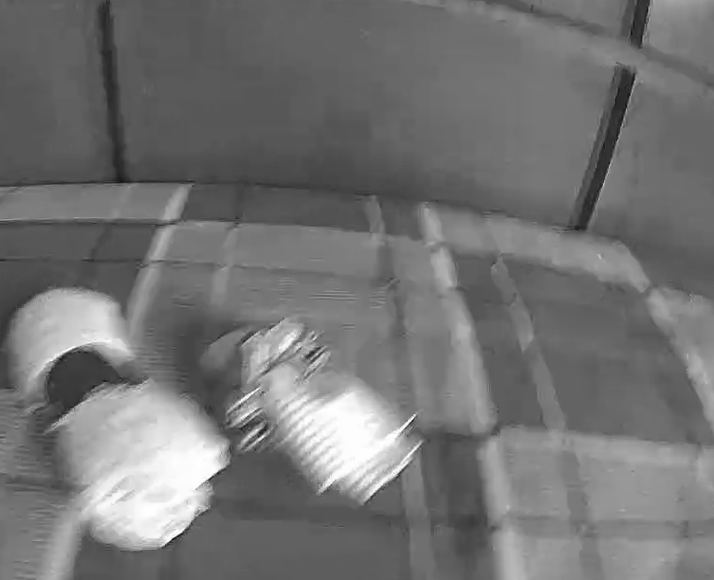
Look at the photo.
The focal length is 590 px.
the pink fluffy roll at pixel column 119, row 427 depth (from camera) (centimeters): 18.5
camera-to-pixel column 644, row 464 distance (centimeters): 26.7
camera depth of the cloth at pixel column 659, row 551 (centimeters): 22.6
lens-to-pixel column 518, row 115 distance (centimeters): 43.2
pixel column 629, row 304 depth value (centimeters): 38.8
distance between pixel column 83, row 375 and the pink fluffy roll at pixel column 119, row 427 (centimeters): 3.2
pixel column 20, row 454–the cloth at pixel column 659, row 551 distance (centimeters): 28.9
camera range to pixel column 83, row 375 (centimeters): 20.2
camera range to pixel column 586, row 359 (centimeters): 32.4
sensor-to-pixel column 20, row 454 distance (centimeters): 20.5
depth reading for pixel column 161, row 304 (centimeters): 29.6
